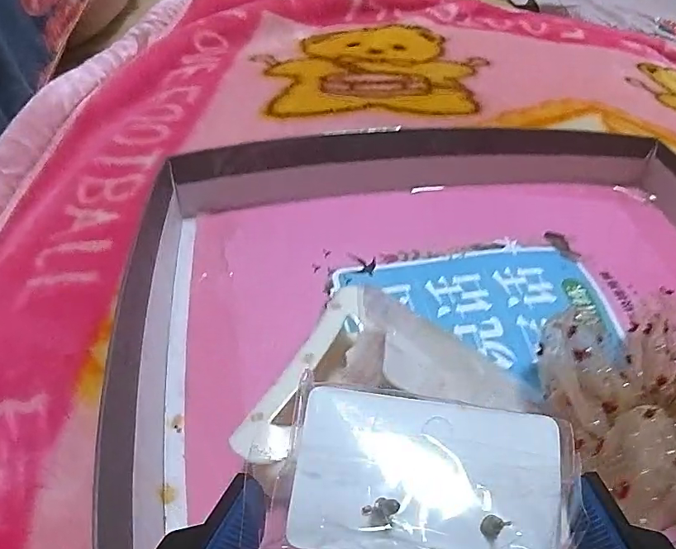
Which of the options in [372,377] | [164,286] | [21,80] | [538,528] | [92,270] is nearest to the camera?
[538,528]

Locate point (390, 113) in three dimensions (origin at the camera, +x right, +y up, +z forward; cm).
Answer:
(3.5, 11.7, 35.6)

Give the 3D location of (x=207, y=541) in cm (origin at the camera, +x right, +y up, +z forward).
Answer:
(-2.6, -4.8, 8.4)

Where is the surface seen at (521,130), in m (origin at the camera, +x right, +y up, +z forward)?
(0.102, 0.087, 0.275)

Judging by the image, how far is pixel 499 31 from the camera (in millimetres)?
516

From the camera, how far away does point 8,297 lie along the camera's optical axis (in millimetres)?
239

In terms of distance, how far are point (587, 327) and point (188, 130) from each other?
29.4cm

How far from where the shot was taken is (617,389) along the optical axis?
0.154 meters

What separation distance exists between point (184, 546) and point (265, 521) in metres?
0.027

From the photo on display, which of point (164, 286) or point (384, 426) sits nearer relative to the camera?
point (384, 426)

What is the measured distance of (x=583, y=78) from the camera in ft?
1.432

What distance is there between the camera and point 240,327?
0.216 m

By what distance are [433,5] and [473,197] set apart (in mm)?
386

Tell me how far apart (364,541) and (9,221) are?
1.019 ft

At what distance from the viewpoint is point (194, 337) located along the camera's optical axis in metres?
0.213

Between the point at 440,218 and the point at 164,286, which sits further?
the point at 440,218

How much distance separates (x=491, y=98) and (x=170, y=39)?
311 mm

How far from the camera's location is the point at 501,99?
0.380 m

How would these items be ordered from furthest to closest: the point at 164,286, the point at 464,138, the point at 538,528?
the point at 464,138 → the point at 164,286 → the point at 538,528

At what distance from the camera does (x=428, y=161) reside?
0.279 metres

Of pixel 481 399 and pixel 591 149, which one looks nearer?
pixel 481 399

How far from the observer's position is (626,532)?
0.250 feet

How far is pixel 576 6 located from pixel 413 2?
0.263 metres
